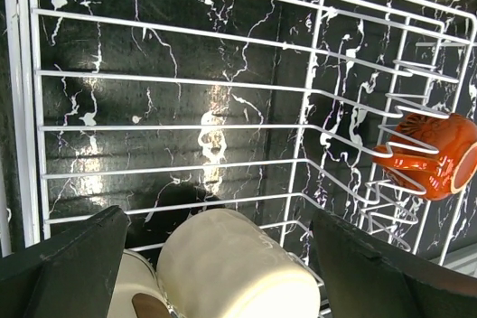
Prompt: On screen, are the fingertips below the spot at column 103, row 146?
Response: Yes.

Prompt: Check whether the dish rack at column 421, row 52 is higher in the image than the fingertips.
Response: Yes.

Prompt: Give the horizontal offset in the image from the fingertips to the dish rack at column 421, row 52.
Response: Right by 214 mm.

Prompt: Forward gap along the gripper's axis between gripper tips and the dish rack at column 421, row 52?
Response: Around 262 mm.

